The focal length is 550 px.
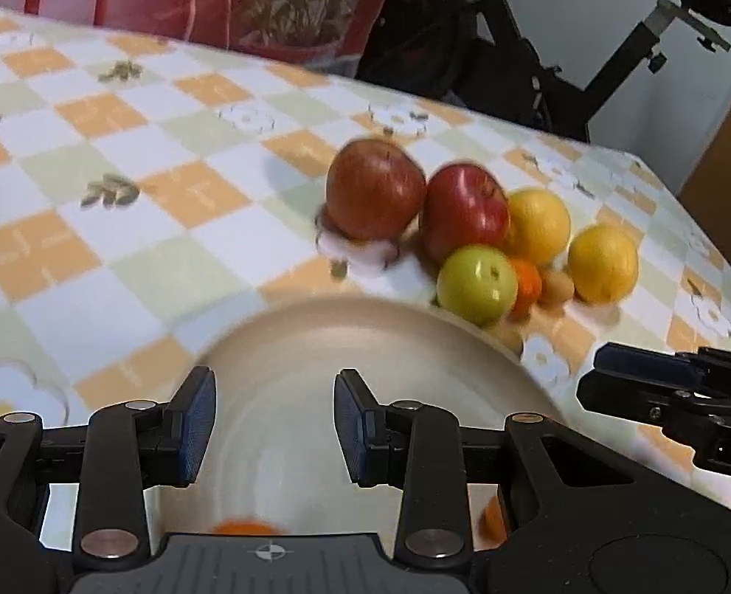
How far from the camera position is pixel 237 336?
0.225m

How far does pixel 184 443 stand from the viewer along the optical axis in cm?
10.6

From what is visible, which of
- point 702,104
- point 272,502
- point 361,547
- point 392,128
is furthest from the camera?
point 702,104

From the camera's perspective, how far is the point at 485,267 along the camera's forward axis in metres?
0.298

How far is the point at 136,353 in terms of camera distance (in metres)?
0.232

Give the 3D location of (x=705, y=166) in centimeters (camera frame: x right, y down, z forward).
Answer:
(61.7, -21.1, 82.9)

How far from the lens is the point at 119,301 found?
0.807 feet

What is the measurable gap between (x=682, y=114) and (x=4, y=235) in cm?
153.8

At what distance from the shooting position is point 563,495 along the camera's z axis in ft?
0.235

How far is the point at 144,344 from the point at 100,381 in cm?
2.9

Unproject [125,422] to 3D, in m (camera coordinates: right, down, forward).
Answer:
(-0.044, 0.025, 0.096)

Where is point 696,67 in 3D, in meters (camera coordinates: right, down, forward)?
(0.910, -0.567, 1.182)

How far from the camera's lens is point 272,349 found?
238 mm

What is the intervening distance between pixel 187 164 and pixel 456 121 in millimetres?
307

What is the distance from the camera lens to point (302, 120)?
43.2 cm

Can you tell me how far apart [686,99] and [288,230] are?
1.382 m

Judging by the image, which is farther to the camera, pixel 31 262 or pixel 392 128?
pixel 392 128

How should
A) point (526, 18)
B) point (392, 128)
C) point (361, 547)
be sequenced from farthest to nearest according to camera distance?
point (526, 18)
point (392, 128)
point (361, 547)

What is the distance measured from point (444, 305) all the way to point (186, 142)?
0.673 ft

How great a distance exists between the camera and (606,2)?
1246 mm

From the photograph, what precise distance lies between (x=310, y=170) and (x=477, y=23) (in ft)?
3.788

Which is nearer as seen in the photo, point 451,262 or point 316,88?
point 451,262

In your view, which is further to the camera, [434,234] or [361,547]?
[434,234]
